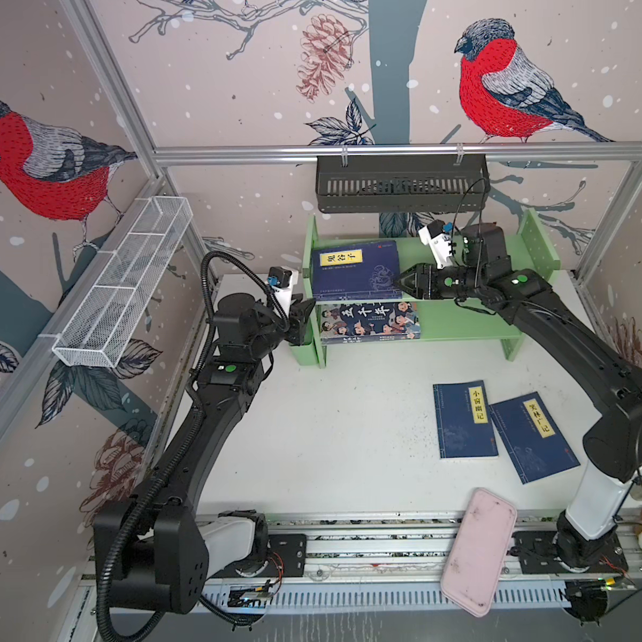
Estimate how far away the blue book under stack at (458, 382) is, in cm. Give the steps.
True size ≈ 12.6 cm
Endpoints: (432, 384), (483, 380)
Size in the image = √((483 - 432)² + (384 - 380)²) = 51 px
Focal length ≈ 390 px
Distance from the camera = focal length × true size / size in the image = 390 × 12.6 / 51 = 96.4 cm
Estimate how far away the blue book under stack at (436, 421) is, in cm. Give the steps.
True size ≈ 17.9 cm
Endpoints: (432, 384), (440, 458)
Size in the image = √((440 - 432)² + (458 - 384)²) = 74 px
Distance from the camera = focal length × true size / size in the image = 390 × 17.9 / 74 = 94.3 cm
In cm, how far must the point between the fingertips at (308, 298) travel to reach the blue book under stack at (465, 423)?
46.7
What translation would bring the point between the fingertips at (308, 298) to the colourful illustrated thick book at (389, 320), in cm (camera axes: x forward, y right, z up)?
13.3, 16.8, -4.9
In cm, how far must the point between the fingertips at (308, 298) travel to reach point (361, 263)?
13.7
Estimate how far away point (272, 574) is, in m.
0.72
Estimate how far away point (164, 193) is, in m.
0.99
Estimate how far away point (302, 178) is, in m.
1.01
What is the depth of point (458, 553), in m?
0.72
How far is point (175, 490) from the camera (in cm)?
42.4
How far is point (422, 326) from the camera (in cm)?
93.5
